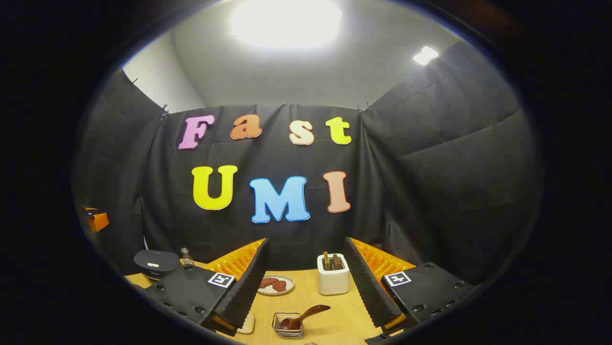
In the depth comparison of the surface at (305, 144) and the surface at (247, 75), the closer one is the surface at (305, 144).
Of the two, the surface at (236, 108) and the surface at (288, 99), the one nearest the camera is the surface at (236, 108).
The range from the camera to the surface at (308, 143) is 1187 mm.
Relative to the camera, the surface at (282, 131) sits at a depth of 1171 mm.
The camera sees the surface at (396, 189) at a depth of 934 mm.
